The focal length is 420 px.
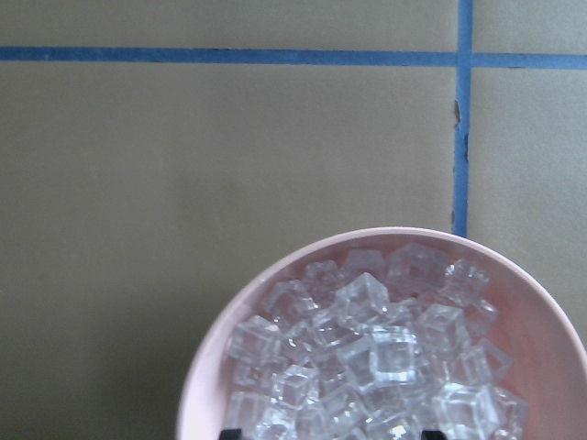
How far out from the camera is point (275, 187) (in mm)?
298

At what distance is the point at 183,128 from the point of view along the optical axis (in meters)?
0.30

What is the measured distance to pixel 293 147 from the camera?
297 millimetres

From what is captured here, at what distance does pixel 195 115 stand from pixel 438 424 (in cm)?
24.4

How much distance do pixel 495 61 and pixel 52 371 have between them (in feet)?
1.25

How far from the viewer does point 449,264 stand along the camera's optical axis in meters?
0.23

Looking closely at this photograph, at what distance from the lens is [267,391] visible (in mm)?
248

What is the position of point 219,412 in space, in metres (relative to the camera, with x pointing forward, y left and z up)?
(0.247, 0.044, -0.113)

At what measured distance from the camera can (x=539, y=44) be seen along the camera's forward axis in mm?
298

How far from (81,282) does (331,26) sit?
0.25m

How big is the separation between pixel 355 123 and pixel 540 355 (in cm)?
18.1

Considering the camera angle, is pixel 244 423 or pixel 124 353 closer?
pixel 244 423

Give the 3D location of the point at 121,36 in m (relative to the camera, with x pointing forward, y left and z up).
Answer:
(0.295, 0.120, 0.127)

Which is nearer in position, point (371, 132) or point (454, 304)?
point (454, 304)

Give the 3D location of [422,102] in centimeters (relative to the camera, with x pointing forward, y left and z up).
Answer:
(29.8, -9.0, 8.2)

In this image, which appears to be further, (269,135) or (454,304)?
(269,135)

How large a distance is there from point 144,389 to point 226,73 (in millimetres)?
229

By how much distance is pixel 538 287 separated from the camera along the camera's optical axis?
200mm

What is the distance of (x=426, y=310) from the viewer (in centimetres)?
23.9

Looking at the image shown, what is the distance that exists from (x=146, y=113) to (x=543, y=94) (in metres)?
0.28

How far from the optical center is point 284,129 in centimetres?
29.7
